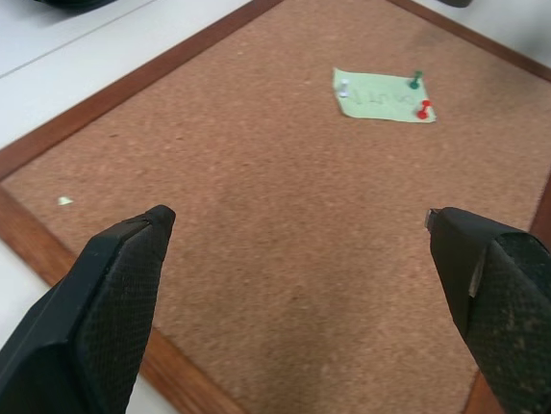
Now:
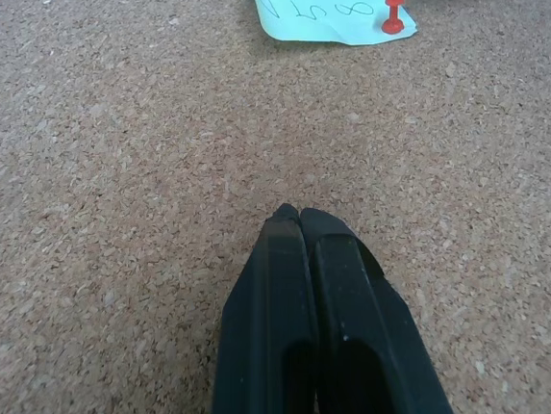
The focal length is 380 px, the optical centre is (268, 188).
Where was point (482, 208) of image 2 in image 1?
hidden
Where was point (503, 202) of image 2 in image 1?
hidden
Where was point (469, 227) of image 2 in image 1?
hidden
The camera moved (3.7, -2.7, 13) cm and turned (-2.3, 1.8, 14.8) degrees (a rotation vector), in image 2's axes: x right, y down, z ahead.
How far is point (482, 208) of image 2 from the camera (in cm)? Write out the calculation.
In image 1: hidden, so can't triangulate
Depth by eye ~ 11.0 cm
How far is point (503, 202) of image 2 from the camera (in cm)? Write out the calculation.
In image 1: hidden, so can't triangulate
Depth by eye ~ 11.1 cm
